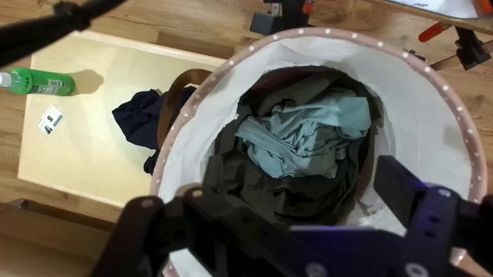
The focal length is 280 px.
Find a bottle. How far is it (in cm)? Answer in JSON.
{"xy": [42, 82], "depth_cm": 72.6}
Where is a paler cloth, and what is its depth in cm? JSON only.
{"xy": [304, 140], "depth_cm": 56.9}
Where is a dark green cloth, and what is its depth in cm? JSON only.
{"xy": [307, 194], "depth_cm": 57.1}
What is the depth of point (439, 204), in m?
0.105
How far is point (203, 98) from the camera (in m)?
0.310
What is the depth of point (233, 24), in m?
1.199
